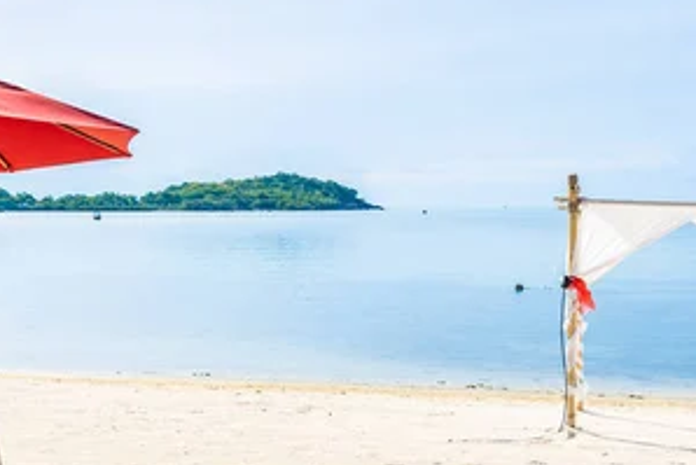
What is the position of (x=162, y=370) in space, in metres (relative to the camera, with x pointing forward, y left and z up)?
(22.68, 2.92, -2.17)

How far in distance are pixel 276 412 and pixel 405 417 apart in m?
0.96

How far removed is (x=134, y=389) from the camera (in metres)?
12.6

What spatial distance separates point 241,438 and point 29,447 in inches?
54.5

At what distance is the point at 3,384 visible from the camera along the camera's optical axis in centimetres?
1307

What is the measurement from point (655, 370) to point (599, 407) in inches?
438

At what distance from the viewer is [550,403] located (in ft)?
42.9

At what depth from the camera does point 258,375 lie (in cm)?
2187

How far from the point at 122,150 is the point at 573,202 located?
14.9 feet

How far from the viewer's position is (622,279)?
54.6 meters

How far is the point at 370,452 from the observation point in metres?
8.93

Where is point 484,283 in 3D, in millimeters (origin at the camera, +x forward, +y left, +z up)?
(48244, -4468, -1705)

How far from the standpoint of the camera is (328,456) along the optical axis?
8737mm

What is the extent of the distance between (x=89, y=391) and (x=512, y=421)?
12.3ft

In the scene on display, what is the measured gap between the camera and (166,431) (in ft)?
31.7

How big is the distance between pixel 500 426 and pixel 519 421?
0.40 meters

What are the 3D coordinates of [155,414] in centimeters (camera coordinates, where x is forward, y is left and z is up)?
(1053, 141, -134)

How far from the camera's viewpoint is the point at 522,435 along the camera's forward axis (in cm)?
985
